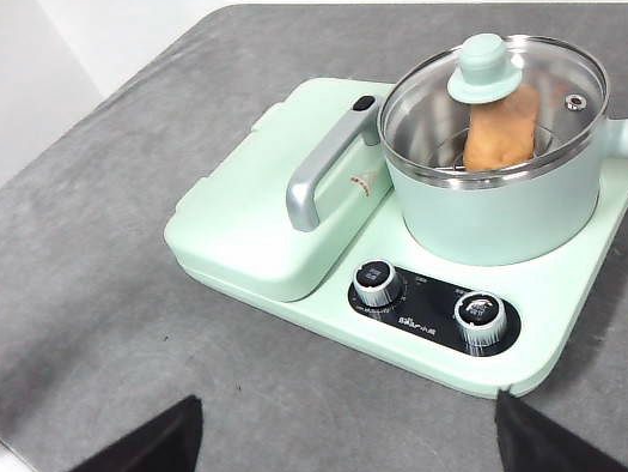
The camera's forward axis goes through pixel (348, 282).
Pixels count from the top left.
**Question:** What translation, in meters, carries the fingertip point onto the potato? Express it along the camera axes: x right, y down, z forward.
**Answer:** (0.104, -0.135, 0.251)

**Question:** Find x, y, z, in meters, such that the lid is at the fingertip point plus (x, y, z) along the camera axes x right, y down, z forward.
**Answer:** (0.097, -0.151, 0.234)

